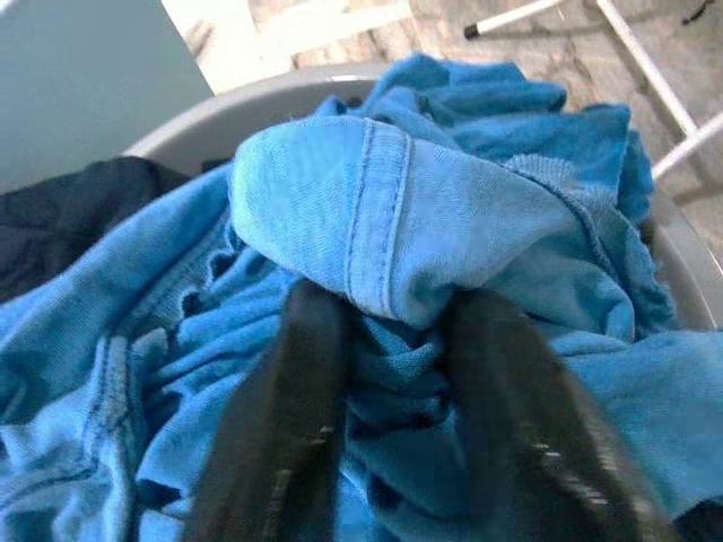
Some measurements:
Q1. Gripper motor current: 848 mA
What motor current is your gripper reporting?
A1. 848 mA

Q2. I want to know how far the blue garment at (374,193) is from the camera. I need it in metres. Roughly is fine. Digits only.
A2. 0.08

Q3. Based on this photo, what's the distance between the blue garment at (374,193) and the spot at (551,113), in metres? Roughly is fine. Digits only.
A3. 0.12

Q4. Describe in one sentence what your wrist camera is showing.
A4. Two dark, blurry gripper fingers are at a bunched piece of blue fabric on top of a pile of blue cloth in a round grey container, with some black fabric at the left.

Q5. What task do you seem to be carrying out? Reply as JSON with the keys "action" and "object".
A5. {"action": "grasping", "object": "blue fabric"}

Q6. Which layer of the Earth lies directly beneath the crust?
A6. The mantle

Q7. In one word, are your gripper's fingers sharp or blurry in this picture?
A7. Blurry

